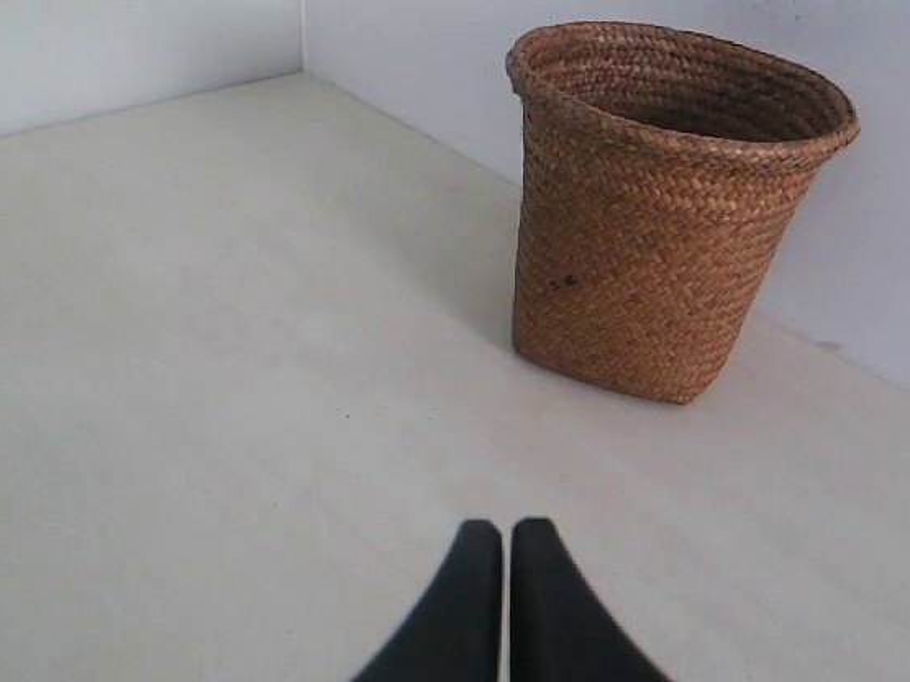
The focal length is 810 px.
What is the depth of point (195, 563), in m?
0.503
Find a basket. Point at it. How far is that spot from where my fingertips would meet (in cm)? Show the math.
Where the fingertips would meet: at (514, 574), depth: about 12.0 cm
Basket: at (668, 215), depth: about 53.9 cm
Ahead = object depth - fingertip depth = 53.9 - 12.0 = 41.9 cm
Right of the fingertips: about 10.1 cm
Down from the fingertips: about -12.8 cm
Distance = sqrt(ahead^2 + right^2 + down^2) = sqrt(41.9^2 + 10.1^2 + (-12.8)^2) = 45.0 cm
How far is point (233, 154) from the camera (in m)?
0.924
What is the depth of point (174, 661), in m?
0.454
